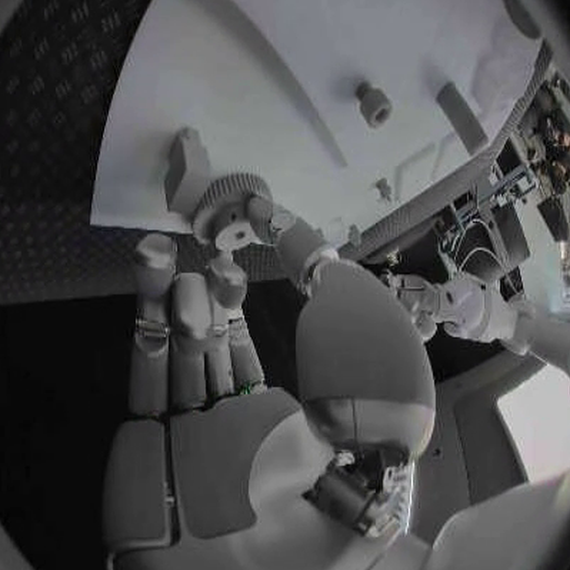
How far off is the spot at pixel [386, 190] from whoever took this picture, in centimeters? 18.9 centimeters.
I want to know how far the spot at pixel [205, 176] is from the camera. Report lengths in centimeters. 6.4 centimeters.
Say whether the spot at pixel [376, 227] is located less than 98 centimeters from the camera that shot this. Yep.
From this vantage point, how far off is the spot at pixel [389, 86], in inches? 2.8 inches.
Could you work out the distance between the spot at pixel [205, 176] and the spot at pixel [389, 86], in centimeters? 9.7 centimeters.
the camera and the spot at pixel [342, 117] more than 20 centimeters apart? Nope.
